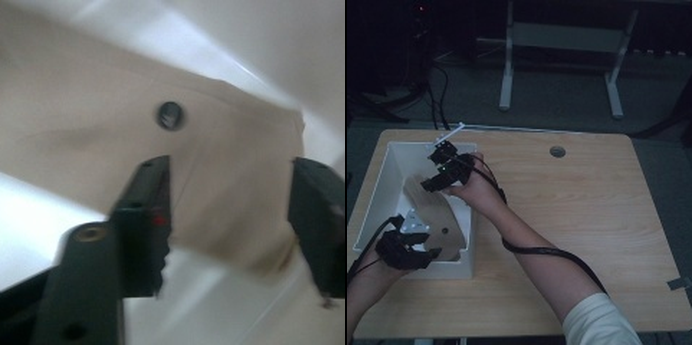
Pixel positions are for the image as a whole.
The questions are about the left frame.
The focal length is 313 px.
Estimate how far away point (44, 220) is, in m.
0.166
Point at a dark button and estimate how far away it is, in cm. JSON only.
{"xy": [168, 114], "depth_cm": 18.4}
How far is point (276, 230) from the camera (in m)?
0.165
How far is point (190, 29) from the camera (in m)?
0.198
